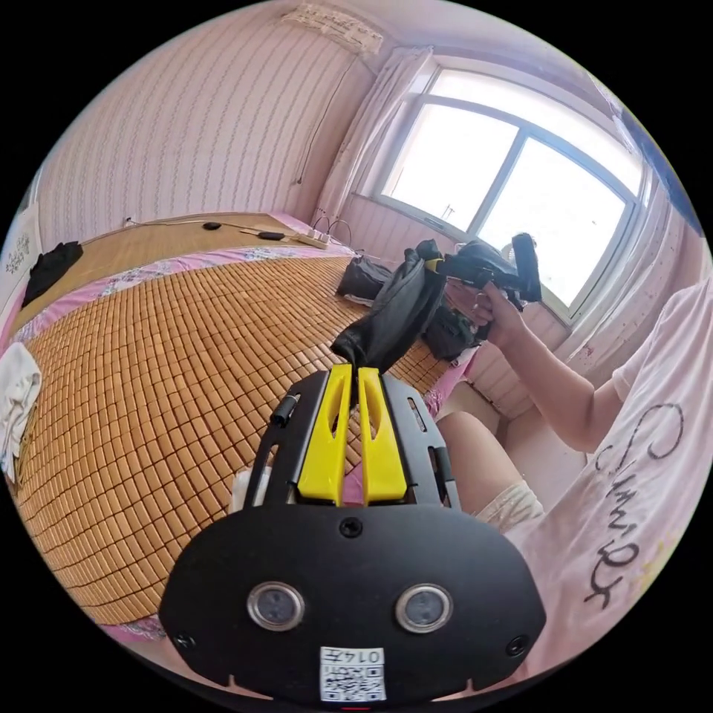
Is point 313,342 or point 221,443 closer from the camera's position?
point 221,443

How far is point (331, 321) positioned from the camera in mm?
752

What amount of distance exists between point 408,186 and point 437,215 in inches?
17.50

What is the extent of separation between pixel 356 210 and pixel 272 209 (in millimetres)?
869

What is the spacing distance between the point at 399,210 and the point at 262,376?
2.02m

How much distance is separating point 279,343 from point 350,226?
2.00 meters

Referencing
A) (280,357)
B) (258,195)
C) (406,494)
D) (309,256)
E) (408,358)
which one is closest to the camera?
(406,494)

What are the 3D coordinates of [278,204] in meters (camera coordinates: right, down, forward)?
(-0.810, -1.626, 1.681)

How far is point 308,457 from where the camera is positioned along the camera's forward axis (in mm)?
70

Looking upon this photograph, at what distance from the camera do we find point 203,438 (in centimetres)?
32.7

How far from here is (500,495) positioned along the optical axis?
0.32 meters

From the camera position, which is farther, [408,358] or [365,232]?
[365,232]

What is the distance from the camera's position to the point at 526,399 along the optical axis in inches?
59.97

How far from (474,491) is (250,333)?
2.284 ft

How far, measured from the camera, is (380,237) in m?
1.86

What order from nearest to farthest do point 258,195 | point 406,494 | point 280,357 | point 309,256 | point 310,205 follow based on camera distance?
1. point 406,494
2. point 280,357
3. point 309,256
4. point 258,195
5. point 310,205

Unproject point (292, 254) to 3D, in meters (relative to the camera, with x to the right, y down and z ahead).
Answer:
(-0.377, -0.626, 1.069)

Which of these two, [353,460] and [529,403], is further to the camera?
[529,403]

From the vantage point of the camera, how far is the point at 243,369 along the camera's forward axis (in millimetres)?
474

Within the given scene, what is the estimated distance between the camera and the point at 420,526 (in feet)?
0.15

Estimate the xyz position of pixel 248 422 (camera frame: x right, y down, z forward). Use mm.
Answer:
(-229, 123, 392)

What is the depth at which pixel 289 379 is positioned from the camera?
1.674 ft

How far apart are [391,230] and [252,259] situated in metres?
1.46
